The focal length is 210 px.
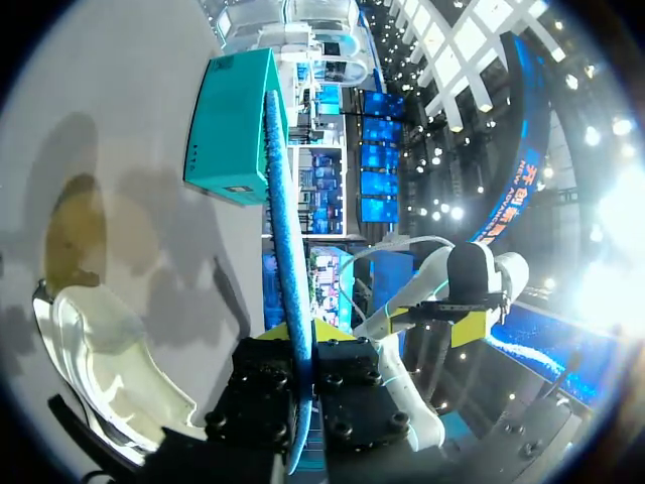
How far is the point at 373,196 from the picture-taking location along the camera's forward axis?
6.020 meters

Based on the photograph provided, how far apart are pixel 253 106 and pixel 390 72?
7.617 m

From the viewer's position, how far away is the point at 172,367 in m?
0.244

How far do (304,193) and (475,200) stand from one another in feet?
14.797

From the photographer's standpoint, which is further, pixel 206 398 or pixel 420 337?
pixel 420 337

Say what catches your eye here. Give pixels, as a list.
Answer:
- sneaker (112,353)
- insole (287,241)

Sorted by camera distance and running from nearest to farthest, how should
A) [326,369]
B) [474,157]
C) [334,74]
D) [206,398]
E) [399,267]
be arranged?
[326,369]
[206,398]
[399,267]
[474,157]
[334,74]

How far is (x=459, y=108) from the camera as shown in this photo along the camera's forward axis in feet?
11.481

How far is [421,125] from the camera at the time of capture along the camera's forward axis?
488.3 cm

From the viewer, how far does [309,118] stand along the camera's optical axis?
5.478m

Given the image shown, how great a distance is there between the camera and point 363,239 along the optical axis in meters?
6.119

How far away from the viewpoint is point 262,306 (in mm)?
912

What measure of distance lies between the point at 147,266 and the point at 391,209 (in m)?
6.394

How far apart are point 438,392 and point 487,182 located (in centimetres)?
510.5

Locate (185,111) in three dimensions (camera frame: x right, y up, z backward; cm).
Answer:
(-23.1, 23.1, -27.4)

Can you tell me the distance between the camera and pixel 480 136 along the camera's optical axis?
3.133 m

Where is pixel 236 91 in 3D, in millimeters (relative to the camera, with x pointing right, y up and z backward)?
(-147, 277, -301)

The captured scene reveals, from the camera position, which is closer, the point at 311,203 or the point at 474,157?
the point at 474,157
